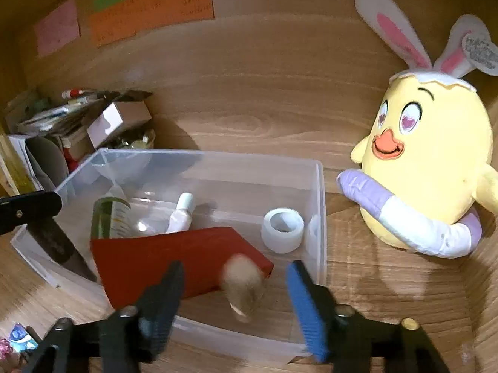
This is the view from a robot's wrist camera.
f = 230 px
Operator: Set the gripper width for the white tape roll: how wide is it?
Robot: 37 mm
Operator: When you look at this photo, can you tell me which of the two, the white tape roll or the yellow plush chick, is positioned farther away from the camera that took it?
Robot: the white tape roll
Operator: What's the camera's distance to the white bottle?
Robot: 229 mm
